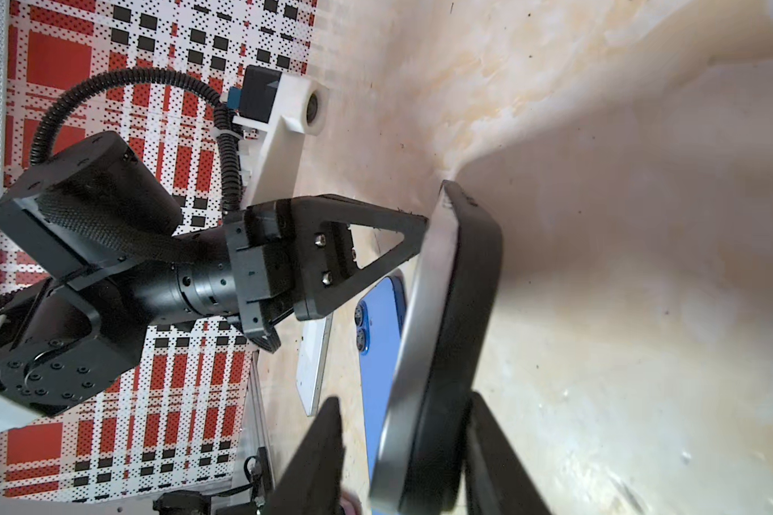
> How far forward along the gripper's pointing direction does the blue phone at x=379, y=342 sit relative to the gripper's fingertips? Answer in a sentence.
Measured along the approach axis, the fingertips are short of the blue phone at x=379, y=342 by 5.5 in.
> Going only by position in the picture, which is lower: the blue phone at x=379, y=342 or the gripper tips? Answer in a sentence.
In the picture, the gripper tips appear lower than the blue phone at x=379, y=342.
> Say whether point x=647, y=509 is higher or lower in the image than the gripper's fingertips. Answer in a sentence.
In the image, point x=647, y=509 appears lower than the gripper's fingertips.
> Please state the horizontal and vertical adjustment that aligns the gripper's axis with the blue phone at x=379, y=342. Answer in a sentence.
To line the gripper up with the blue phone at x=379, y=342 in its own frame, it should move 0.4 in left and 4.7 in down.
